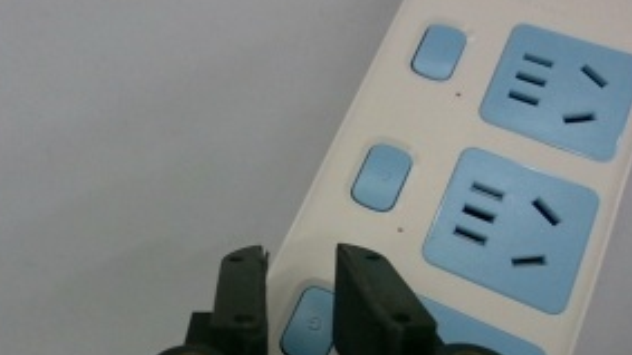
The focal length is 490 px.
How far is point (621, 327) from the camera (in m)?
0.135
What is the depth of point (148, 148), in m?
0.166
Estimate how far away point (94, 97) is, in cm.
17.4
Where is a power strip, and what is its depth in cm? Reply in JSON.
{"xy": [470, 179], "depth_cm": 12.0}
